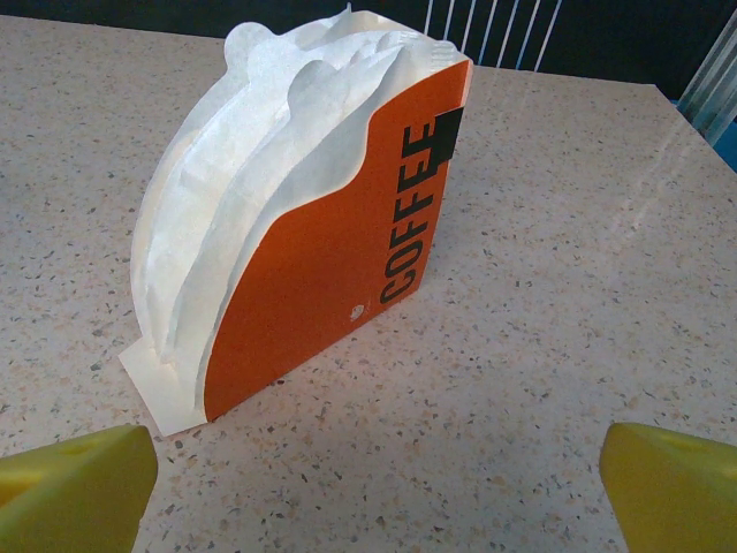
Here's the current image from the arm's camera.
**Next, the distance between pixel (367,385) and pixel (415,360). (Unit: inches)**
~1.0 inches

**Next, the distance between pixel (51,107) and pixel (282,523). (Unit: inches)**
~12.5 inches

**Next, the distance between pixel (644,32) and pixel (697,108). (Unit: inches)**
~3.5 inches

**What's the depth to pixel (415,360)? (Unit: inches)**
~7.8 inches

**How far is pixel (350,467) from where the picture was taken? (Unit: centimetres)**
~16.5 centimetres

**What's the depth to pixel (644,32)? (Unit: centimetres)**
~40.4 centimetres

